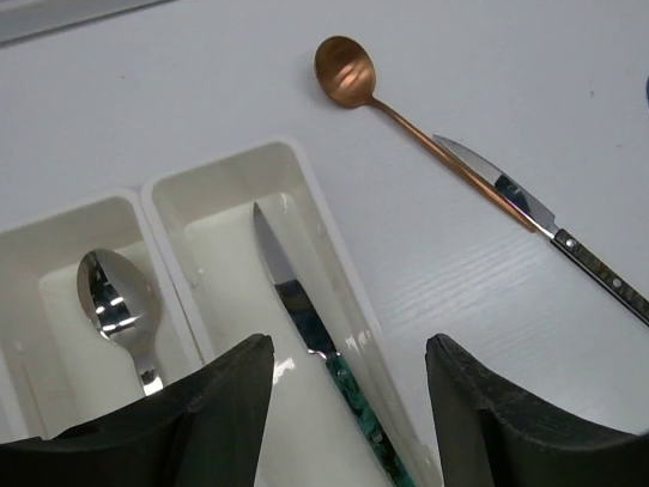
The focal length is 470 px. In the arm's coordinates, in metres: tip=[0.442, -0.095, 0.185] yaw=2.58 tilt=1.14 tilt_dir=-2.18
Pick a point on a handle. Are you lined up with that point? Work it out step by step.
Handle: at (564, 239)
Spot straight below the gripper: (329, 373)
Gap right in the image ≈ 0.174 m
Gap up in the image ≈ 0.100 m
Image right, in the arm's axes = (cos(yaw), sin(yaw)) = (cos(2.58), sin(2.58)) = (-0.846, 0.533)
Image up, in the arm's axes = (-sin(yaw), cos(yaw)) = (-0.533, -0.846)
Move = gap right · image right + gap up · image up = 0.174 · (-0.846, 0.533) + 0.100 · (-0.533, -0.846) = (-0.201, 0.008) m
Target = tip + move = (0.442, -0.095) + (-0.201, 0.008) = (0.241, -0.087) m
Distance to move = √((-0.201)² + 0.008²) = 0.201 m
Lined up (within 0.02 m)? 0.201 ≥ 0.02, so no
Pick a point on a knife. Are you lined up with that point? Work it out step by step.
Knife: at (520, 198)
Spot straight below the gripper: (329, 373)
Gap right in the image ≈ 0.143 m
Gap up in the image ≈ 0.134 m
Image right, in the arm's axes = (cos(yaw), sin(yaw)) = (cos(2.58), sin(2.58)) = (-0.846, 0.533)
Image up, in the arm's axes = (-sin(yaw), cos(yaw)) = (-0.533, -0.846)
Move = gap right · image right + gap up · image up = 0.143 · (-0.846, 0.533) + 0.134 · (-0.533, -0.846) = (-0.192, -0.037) m
Target = tip + move = (0.442, -0.095) + (-0.192, -0.037) = (0.250, -0.132) m
Distance to move = √((-0.192)² + (-0.037)²) = 0.196 m
Lined up (within 0.02 m)? 0.196 ≥ 0.02, so no
